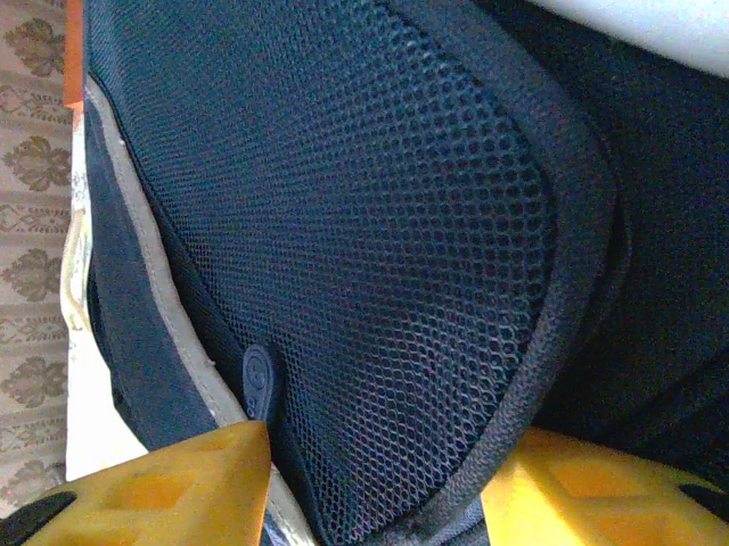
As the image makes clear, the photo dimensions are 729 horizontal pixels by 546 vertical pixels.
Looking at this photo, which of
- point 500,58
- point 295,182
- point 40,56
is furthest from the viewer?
point 40,56

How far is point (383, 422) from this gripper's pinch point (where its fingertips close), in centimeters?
1.3

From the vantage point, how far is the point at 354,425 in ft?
0.288

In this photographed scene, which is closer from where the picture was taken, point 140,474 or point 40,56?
point 140,474

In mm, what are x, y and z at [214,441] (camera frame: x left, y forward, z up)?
(28, 80, -31)

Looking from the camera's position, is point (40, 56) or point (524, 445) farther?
point (40, 56)

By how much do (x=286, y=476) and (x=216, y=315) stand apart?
46 millimetres

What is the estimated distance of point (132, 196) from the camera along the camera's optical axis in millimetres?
150

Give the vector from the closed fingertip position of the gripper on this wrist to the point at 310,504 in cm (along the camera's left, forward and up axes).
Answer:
(1.4, 0.6, -1.6)

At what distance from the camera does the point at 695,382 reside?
7.3cm

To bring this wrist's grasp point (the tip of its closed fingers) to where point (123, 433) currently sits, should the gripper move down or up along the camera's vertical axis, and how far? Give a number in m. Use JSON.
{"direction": "down", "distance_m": 0.113}

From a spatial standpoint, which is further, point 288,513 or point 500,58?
point 288,513

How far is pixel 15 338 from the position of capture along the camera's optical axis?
1.815ft

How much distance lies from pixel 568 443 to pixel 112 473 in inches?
2.97

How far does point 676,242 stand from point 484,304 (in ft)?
0.112

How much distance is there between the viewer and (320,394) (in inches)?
3.70

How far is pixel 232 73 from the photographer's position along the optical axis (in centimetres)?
10.6

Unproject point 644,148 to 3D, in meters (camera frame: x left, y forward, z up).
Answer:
(-0.045, 0.072, 0.020)

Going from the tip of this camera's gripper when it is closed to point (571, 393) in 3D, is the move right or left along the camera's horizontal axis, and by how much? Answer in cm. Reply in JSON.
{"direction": "right", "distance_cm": 3.7}

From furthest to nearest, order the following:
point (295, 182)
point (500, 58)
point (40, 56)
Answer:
1. point (40, 56)
2. point (295, 182)
3. point (500, 58)

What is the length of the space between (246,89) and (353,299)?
0.057 metres

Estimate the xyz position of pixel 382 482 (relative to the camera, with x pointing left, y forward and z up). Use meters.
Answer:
(-0.003, 0.083, -0.040)

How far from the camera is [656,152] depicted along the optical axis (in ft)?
0.235

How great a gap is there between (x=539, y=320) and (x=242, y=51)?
0.289 ft

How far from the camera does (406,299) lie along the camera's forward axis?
3.08 inches

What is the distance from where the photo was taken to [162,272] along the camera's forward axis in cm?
13.8
